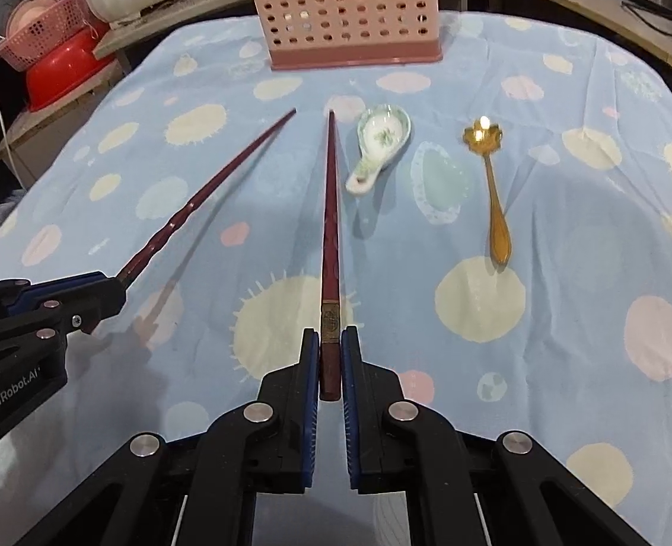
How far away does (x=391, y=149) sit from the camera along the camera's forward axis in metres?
0.234

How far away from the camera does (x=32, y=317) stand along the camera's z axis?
0.314ft

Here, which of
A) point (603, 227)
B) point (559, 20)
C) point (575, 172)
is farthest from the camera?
point (559, 20)

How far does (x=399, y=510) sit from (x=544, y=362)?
0.091m

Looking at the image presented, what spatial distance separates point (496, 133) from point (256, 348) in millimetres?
205

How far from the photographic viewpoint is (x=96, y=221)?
0.254 m

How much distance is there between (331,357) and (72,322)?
103 millimetres

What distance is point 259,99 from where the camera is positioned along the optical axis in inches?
12.46

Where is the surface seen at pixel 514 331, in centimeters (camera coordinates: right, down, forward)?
(8.5, 2.9, 15.9)

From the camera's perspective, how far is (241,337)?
17.9 centimetres

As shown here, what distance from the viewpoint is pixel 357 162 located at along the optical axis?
0.240 m

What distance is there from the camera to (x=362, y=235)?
8.11 inches

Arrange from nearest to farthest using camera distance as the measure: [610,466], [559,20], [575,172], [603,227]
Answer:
[610,466], [603,227], [575,172], [559,20]

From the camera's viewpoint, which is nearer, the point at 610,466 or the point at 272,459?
the point at 272,459

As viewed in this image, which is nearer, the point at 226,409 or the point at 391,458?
the point at 391,458

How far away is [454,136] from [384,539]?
24.7 cm

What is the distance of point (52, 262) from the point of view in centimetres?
23.4

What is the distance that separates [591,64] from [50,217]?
0.571 metres

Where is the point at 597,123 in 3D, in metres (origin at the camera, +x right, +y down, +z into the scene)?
(0.217, -0.119, 0.228)

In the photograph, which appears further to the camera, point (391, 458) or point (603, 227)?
point (603, 227)

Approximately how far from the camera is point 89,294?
13.6cm

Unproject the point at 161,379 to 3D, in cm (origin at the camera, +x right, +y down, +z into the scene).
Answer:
(-9.0, 5.6, 17.0)

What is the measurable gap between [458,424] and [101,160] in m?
0.378
